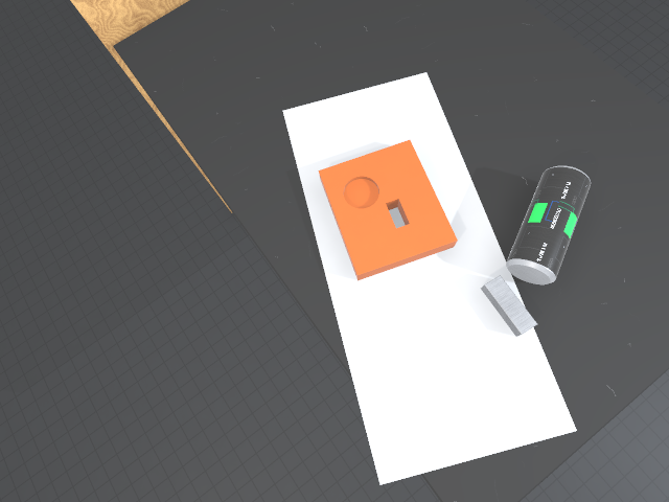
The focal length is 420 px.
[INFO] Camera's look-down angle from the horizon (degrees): 71°
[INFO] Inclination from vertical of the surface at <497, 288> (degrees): 89°
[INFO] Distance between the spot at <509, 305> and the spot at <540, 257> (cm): 6 cm
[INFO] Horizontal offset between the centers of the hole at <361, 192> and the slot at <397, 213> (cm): 5 cm
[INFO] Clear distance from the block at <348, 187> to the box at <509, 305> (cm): 6 cm
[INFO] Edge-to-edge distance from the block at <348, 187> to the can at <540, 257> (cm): 6 cm
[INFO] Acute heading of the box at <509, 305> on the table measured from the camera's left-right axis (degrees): 60°
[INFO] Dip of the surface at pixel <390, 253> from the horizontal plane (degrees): 0°
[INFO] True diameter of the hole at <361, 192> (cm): 4 cm
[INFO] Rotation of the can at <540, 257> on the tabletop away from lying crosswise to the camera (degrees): 63°
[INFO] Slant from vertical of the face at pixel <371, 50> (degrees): 90°
